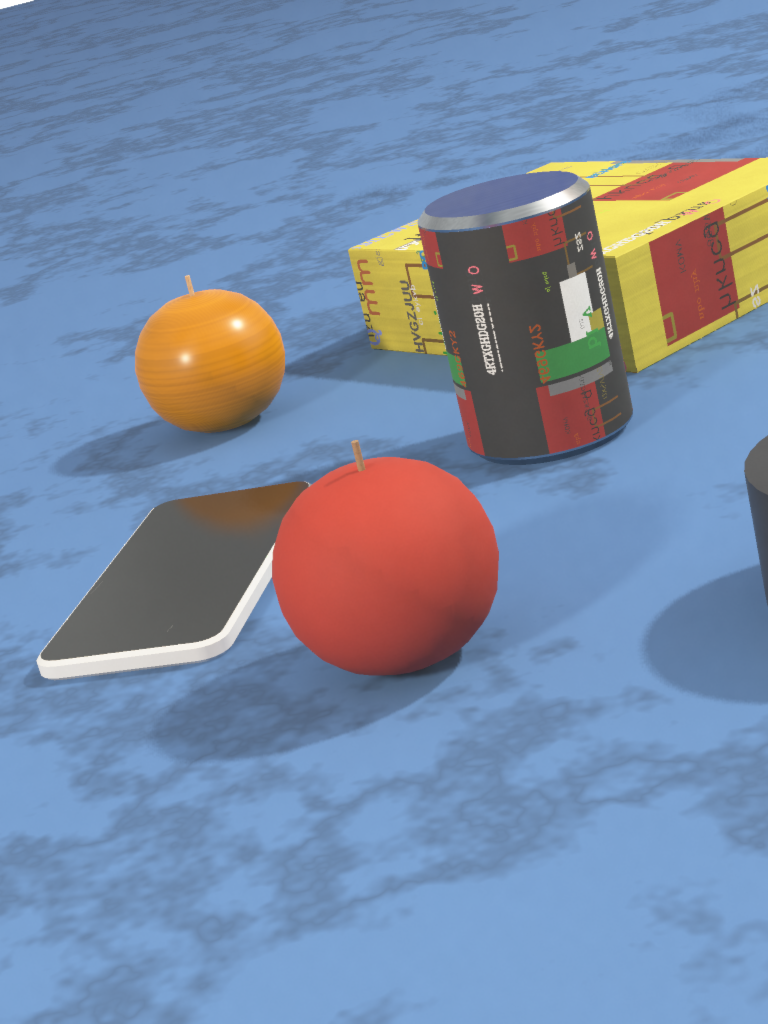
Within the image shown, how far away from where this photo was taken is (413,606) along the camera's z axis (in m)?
0.599

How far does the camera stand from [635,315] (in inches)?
34.35

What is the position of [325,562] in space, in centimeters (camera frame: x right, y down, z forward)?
(-1.9, 1.6, 60.1)

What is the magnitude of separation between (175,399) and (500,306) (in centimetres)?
21.1

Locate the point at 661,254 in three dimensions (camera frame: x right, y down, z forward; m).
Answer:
(0.130, -0.121, 0.879)

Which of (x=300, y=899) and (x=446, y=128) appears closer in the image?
(x=300, y=899)

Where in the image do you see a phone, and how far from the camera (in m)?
(175, 586), 0.737 m

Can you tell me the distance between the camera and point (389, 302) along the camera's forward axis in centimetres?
99.5

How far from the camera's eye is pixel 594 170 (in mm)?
1045

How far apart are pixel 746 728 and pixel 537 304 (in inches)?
10.53

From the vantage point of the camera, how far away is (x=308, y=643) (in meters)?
0.621

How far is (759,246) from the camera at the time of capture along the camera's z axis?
0.925 meters

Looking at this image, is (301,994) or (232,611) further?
(232,611)

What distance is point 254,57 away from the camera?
2.496 meters

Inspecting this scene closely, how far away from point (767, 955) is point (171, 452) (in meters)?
0.541

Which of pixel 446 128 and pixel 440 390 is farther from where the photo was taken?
pixel 446 128

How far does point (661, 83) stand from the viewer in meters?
1.594

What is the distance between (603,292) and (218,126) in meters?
1.250
